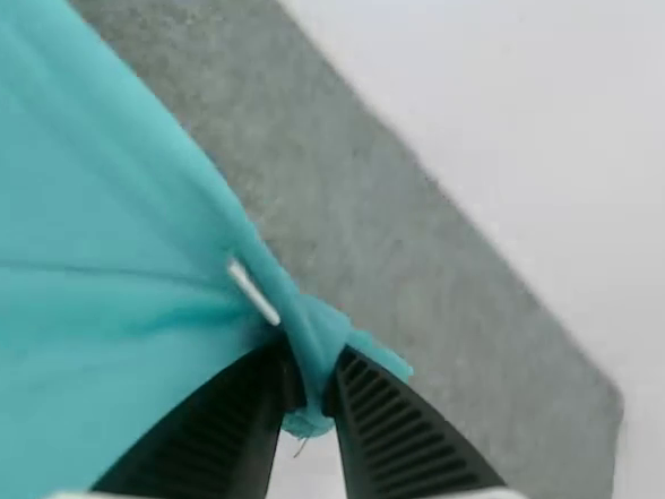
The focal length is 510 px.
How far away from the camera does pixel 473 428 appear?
0.415 meters

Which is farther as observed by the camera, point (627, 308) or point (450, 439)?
point (627, 308)

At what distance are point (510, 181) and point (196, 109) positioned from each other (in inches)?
10.37

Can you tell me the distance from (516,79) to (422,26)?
80 millimetres

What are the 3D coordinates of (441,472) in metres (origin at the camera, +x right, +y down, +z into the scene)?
(0.018, 0.037, 0.084)

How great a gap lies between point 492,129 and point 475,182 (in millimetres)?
55

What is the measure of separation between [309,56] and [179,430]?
1.203ft

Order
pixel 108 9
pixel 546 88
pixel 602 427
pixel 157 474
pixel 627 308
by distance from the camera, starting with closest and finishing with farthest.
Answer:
pixel 157 474, pixel 108 9, pixel 546 88, pixel 627 308, pixel 602 427

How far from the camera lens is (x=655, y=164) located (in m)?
0.381

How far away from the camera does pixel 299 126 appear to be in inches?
15.10

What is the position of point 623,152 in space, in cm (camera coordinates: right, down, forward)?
(21.9, -7.3, 38.0)

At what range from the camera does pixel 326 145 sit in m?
0.395

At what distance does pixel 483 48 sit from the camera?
14.68 inches

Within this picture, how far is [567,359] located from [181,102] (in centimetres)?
44.7

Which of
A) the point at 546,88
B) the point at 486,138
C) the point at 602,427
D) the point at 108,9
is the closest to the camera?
the point at 108,9

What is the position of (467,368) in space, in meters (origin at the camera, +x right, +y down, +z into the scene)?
(0.115, 0.101, 0.429)

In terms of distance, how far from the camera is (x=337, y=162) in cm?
39.8

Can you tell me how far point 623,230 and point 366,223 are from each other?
0.712 feet

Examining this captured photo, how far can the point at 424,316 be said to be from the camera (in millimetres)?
413

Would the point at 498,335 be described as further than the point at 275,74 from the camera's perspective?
Yes

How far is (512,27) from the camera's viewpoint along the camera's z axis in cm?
35.6

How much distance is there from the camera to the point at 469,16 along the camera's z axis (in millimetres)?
364

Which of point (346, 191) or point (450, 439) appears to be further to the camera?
point (346, 191)
